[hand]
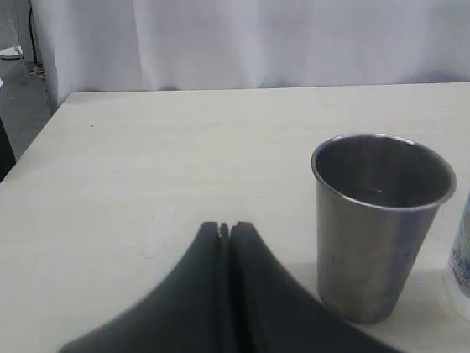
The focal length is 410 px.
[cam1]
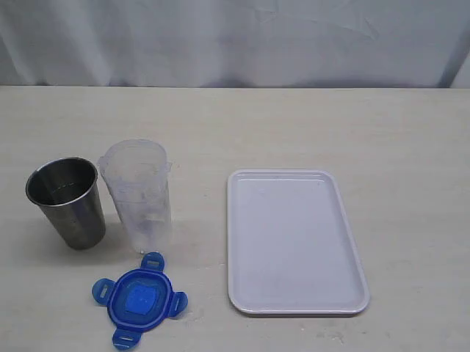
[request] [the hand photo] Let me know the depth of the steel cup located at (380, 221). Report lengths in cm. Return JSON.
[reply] {"result_cm": 24.5}
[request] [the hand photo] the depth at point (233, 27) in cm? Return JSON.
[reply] {"result_cm": 62.3}
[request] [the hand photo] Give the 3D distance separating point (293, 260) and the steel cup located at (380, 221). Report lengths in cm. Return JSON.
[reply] {"result_cm": 13.7}
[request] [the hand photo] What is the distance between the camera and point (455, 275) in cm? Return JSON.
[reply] {"result_cm": 31.8}
